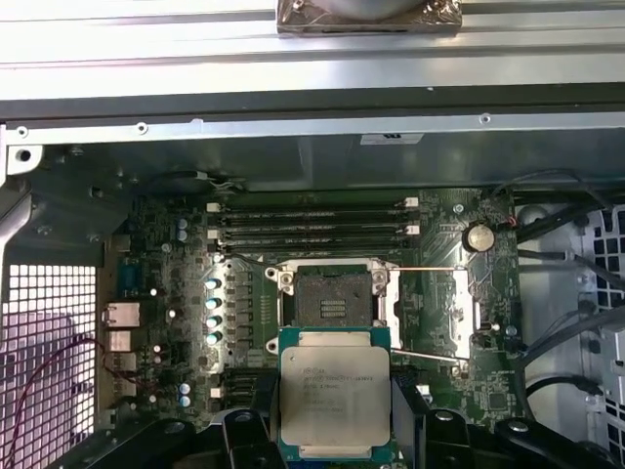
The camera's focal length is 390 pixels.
Depth estimate for the cpu cover at 458,302, please. I need it in cm. roughly 29.3 cm
Identify the one closer to the camera: the point at 356,106 or the point at 342,56. the point at 356,106
Which is nearer to the camera, would you say: the point at 621,218 or the point at 428,67? the point at 621,218
Camera-to-point at 194,320 range (cm)? roughly 29.7 cm
